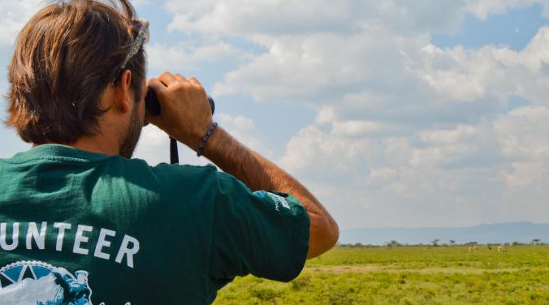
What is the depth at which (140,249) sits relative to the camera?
1171 mm

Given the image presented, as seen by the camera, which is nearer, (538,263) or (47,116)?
(47,116)

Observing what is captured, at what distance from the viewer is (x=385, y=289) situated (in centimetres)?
2404

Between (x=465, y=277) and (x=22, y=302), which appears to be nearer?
(x=22, y=302)

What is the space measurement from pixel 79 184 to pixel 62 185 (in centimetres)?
4

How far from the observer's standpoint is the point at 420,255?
65.0 meters

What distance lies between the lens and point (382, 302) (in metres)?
20.0

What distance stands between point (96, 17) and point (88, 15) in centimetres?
1

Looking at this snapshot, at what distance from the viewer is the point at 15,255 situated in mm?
1201

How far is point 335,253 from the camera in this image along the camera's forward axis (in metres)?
73.9

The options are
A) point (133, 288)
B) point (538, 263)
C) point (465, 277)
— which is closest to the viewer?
point (133, 288)

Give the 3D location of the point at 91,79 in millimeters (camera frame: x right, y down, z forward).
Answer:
(-325, -129, 1295)

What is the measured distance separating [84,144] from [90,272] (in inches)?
11.3

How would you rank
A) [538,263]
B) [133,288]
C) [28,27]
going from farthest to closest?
[538,263], [28,27], [133,288]

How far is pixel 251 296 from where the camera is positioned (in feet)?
68.6

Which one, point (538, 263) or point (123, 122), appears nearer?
point (123, 122)

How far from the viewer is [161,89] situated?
4.85ft

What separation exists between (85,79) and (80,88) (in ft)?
0.06

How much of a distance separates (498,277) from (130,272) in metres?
30.4

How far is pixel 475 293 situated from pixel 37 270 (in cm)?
2331

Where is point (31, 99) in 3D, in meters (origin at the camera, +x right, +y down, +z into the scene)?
(-0.44, -0.10, 1.34)

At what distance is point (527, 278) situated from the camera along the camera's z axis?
1126 inches

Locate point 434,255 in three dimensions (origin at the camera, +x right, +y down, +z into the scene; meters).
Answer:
(14.56, 9.33, 63.54)
